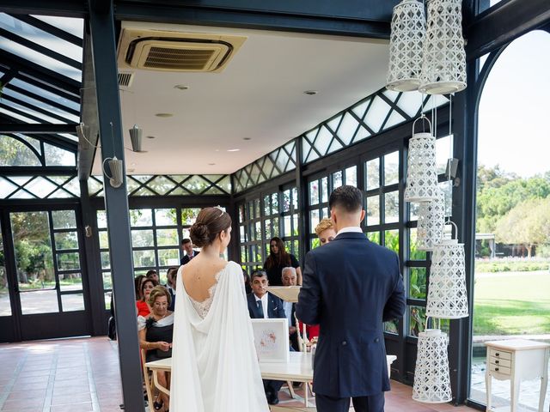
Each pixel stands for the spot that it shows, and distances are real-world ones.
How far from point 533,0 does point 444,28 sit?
0.61 meters

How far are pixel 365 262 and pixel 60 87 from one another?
5.09 metres

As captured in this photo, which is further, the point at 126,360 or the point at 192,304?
the point at 126,360

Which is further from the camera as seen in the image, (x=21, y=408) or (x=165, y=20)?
(x=21, y=408)

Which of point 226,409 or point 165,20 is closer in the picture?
point 226,409

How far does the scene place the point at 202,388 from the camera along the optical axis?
2.50 meters

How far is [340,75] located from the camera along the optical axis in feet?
15.1

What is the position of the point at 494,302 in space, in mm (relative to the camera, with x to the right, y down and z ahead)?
(1772, 780, 3891)

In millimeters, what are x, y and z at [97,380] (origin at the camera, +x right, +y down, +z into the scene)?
(-2125, 2094, 5773)

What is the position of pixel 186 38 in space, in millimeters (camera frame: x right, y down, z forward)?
(-640, -1208, 3467)

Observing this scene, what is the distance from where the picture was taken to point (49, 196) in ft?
30.7

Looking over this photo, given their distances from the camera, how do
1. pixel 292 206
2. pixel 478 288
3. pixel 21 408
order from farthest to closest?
pixel 292 206 → pixel 21 408 → pixel 478 288

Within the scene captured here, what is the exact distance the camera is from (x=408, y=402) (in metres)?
4.25

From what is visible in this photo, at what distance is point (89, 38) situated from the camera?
3488mm

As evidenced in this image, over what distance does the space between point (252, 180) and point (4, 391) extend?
5.71m

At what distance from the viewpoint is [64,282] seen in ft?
30.9

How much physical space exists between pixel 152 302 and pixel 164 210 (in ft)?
21.9

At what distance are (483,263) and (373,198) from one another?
68.3 inches

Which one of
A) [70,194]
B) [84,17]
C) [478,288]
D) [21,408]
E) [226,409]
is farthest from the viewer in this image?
[70,194]

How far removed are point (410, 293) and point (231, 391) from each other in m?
2.96

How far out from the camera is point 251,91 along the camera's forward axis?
4.97m

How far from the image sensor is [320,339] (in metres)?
2.22

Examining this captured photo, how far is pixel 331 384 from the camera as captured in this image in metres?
2.16
